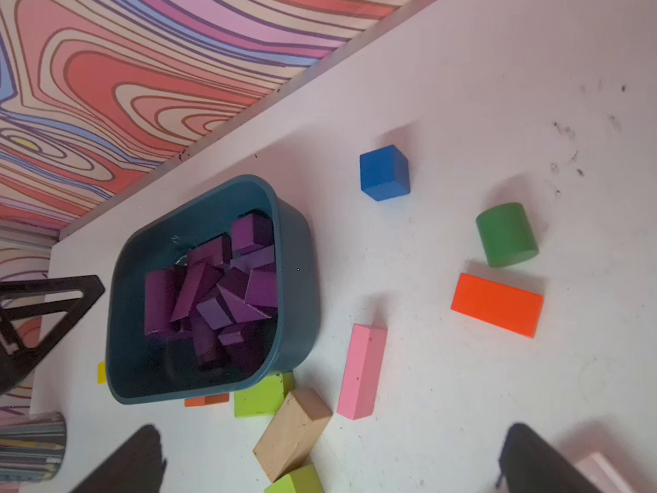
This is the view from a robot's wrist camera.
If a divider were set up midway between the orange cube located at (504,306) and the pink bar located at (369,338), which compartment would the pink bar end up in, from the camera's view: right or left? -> left
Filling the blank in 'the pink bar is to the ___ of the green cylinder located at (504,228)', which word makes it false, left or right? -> right
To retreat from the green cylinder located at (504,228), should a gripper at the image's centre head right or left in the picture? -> left
